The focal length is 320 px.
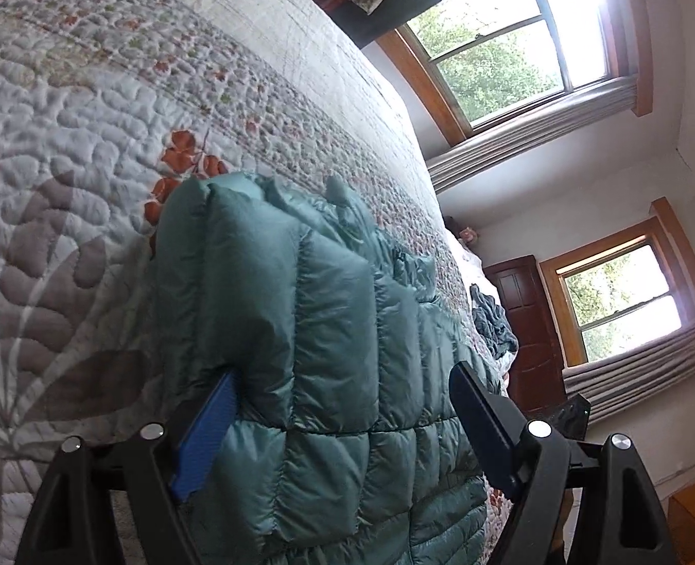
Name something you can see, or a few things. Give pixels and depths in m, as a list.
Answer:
- teal quilted puffer jacket (325, 342): 0.135 m

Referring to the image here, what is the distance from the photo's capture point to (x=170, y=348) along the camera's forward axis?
11.6cm

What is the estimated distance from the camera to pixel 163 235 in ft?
0.41

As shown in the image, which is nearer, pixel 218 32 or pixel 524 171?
pixel 218 32

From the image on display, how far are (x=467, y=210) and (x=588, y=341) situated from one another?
1.64m

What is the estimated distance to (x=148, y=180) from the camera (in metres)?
0.15

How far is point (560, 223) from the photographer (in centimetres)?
250.0

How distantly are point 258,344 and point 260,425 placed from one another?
0.03m

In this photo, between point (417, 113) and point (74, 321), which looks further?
point (417, 113)

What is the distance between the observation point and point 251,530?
9.1cm

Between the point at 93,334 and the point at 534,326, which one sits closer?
the point at 93,334

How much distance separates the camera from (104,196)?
0.12 meters

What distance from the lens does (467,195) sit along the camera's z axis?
100.28 inches

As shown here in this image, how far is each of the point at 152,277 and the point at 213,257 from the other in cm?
5.1

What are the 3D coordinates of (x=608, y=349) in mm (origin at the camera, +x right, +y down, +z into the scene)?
(2219, 577, 1968)

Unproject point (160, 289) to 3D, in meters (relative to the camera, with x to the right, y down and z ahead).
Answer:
(-0.081, 0.003, 0.120)

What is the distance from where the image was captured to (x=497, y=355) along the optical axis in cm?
202.7

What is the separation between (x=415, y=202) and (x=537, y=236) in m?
2.69
